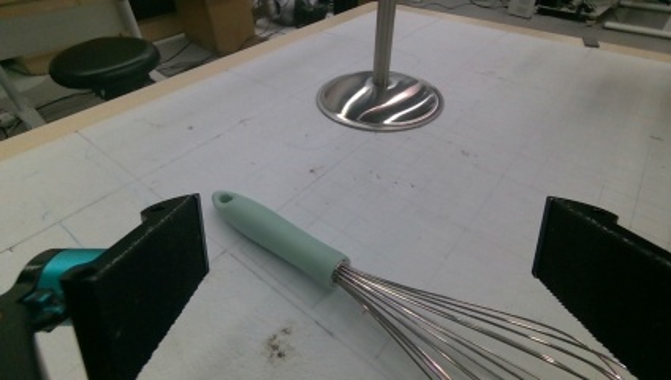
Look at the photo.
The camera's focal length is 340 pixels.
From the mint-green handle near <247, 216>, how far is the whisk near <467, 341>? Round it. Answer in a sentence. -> I get 16 centimeters.
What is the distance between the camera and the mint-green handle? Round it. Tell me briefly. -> Close to 24 centimeters.
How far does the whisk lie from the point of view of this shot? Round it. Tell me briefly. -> 19 centimeters from the camera.
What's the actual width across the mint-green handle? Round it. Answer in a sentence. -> I'd put it at 2 centimeters.
